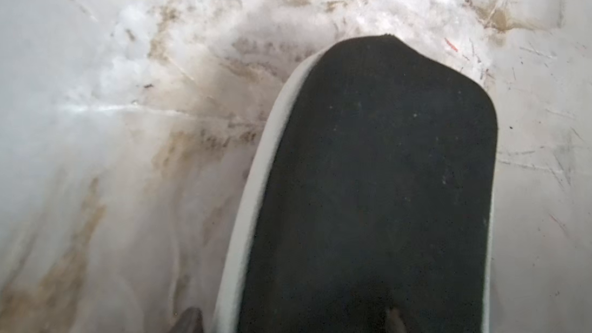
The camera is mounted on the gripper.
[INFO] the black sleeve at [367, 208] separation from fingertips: 3.3 cm
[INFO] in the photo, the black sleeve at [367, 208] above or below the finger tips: above
